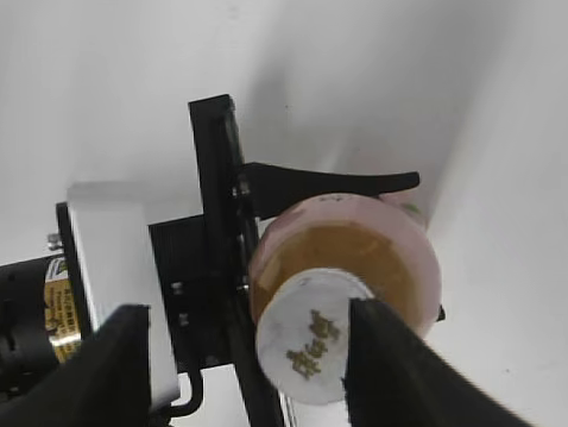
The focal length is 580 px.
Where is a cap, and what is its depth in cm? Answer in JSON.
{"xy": [305, 338], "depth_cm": 12.9}
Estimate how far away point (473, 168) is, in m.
0.33
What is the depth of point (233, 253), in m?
0.22
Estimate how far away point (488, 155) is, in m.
0.33
